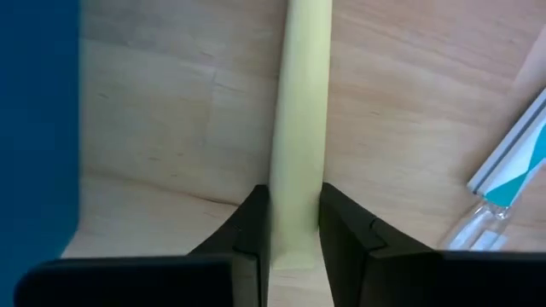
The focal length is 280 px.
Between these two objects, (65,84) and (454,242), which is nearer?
(65,84)

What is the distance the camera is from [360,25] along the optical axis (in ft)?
0.26

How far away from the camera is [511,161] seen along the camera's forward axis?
10.0cm

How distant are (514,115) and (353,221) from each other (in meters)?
0.07

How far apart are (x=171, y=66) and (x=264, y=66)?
0.089 ft

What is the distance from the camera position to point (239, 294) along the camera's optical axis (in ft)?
0.14

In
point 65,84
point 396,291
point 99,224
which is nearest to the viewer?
point 396,291

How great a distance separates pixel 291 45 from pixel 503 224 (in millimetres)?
112

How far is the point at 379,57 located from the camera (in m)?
0.08

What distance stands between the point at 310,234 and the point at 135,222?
2.40 inches

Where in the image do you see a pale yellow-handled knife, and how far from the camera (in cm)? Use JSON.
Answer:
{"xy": [299, 128], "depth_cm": 8.4}

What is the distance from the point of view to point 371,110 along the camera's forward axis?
8.8 cm

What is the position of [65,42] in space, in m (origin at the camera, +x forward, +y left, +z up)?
(0.071, 0.053, 0.028)

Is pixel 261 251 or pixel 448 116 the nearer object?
pixel 261 251

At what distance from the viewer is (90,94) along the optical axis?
79 mm

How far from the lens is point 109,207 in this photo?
0.308 ft

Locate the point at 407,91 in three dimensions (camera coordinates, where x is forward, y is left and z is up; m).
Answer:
(0.087, -0.042, 0.019)

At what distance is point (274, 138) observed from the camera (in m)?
0.09

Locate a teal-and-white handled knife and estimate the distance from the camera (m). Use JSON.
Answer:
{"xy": [510, 160], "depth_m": 0.099}
